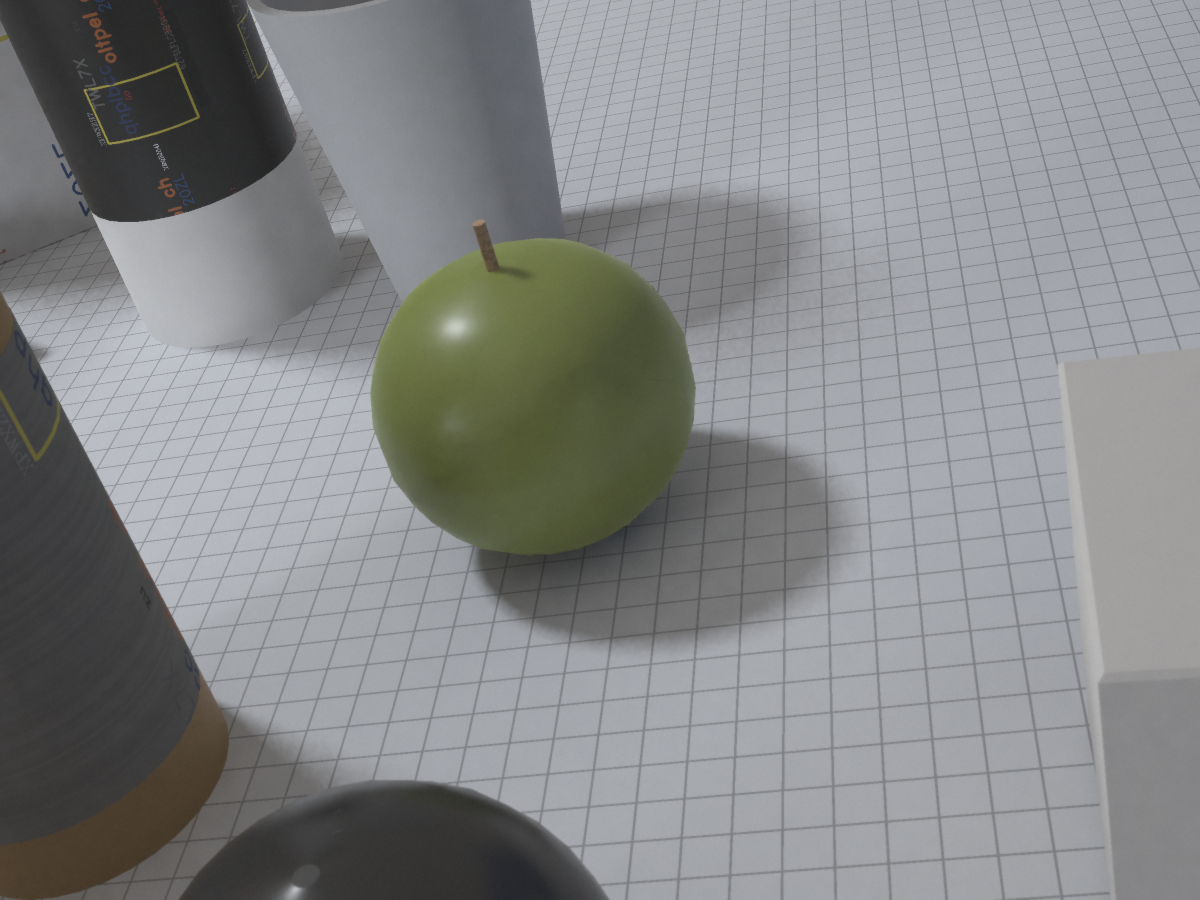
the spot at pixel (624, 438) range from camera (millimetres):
299
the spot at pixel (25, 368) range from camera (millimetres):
256
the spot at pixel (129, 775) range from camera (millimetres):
279
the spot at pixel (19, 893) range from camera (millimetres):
286
